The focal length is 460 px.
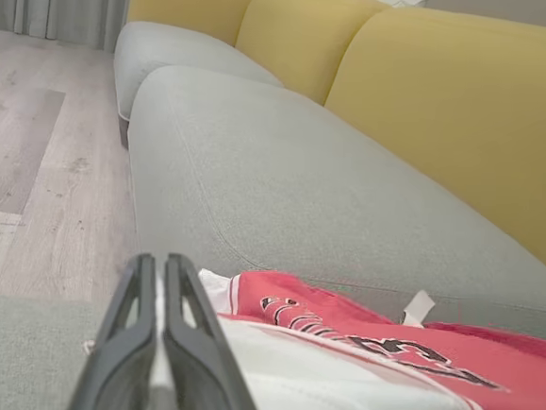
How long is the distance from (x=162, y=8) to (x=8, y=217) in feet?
6.00

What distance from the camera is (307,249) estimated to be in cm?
55.5

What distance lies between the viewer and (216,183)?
2.177ft

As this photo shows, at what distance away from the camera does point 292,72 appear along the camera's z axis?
1.86 m

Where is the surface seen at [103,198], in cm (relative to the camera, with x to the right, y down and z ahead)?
(-46.4, -2.0, 121.9)

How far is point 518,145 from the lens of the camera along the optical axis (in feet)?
3.11

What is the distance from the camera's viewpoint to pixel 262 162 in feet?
2.44

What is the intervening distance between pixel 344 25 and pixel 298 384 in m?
1.62

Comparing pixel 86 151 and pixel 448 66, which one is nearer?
pixel 448 66

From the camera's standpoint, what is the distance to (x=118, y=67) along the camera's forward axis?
6.412ft

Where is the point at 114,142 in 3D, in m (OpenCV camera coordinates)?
(-0.576, -0.236, 1.641)

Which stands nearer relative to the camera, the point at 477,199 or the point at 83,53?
the point at 477,199

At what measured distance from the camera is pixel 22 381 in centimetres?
22.2

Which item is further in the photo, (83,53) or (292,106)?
(83,53)

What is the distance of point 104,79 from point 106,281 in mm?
1844

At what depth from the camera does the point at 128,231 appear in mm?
1108

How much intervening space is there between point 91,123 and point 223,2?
1.15m
